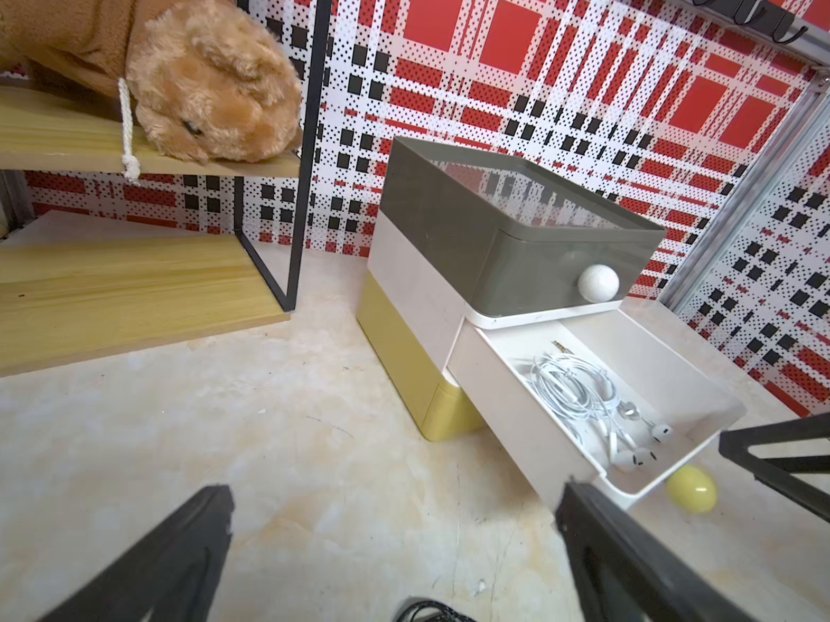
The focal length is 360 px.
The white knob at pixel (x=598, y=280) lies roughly 25.2 cm from the fingertips.
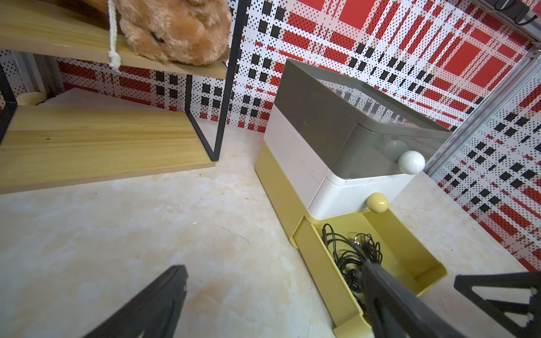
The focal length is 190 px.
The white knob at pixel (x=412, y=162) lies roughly 22.8 cm from the fingertips.
